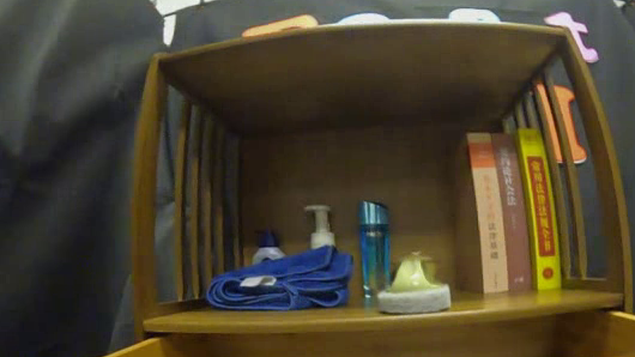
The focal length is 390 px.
Q: What distance is the point at (497, 128) from the camera at in mm? Use a full sentence.
A: The distance from the camera to the point at (497, 128) is 794 millimeters.
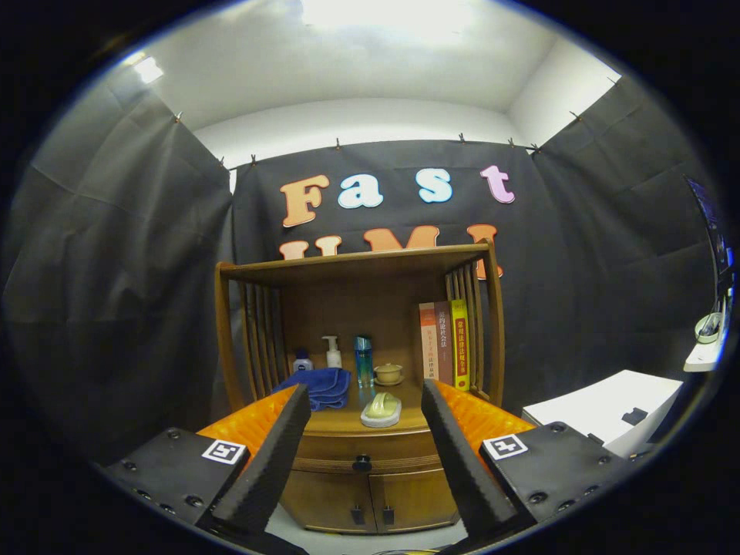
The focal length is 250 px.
Q: What distance is the small dark knob seen at (361, 464) from the camera at in mm? Use a full sentence.
A: The distance from the camera to the small dark knob seen at (361, 464) is 410 millimeters.
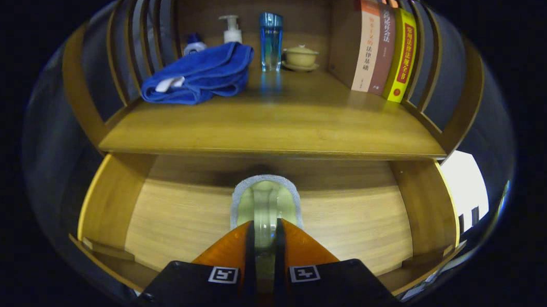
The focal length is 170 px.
Q: What distance is the open drawer seen at (179, 217) from the camera at in mm? Use a full sentence.
A: The distance from the camera to the open drawer seen at (179, 217) is 235 millimeters.
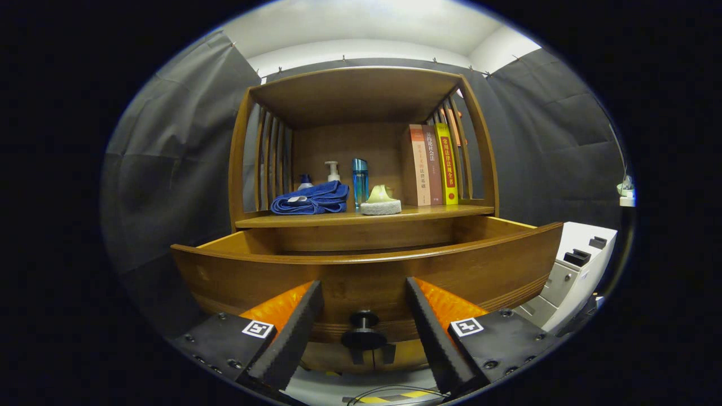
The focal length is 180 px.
Q: What distance is the point at (361, 125) from the camera at in mm? Use a full sentence.
A: The distance from the camera to the point at (361, 125) is 699 millimeters.
